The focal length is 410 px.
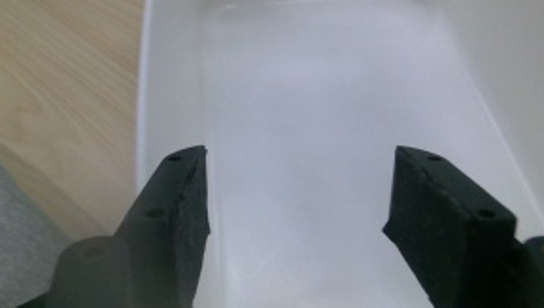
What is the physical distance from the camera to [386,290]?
0.198 m

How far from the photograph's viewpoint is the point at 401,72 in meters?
0.280

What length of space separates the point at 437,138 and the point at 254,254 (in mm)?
131

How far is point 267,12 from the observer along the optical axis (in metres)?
0.315

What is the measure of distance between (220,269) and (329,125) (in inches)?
4.30

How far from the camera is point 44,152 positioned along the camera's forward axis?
0.783ft

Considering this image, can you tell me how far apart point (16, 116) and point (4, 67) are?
0.049 meters

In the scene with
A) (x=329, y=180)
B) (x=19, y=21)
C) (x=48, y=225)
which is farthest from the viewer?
(x=19, y=21)

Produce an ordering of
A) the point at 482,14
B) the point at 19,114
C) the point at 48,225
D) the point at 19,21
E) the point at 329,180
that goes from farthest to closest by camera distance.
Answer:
1. the point at 19,21
2. the point at 482,14
3. the point at 19,114
4. the point at 329,180
5. the point at 48,225

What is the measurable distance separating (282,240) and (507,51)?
184 millimetres

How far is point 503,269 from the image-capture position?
0.071 metres

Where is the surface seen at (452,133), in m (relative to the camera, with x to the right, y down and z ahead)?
(0.110, -0.013, 0.252)

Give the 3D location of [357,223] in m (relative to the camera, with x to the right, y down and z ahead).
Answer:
(0.045, 0.037, 0.217)

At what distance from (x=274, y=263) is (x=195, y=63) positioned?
5.45 inches

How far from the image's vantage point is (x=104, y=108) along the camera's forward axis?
0.259 m

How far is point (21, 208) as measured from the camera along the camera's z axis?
187 millimetres

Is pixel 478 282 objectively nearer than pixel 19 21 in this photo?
Yes

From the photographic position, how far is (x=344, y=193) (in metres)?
0.227

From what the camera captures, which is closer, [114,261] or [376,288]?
[114,261]

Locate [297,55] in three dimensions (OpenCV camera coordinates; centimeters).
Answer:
(1.8, -6.9, 28.8)

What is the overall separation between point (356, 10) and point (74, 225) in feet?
0.812

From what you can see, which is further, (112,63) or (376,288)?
(112,63)

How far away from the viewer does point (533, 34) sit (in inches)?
9.37
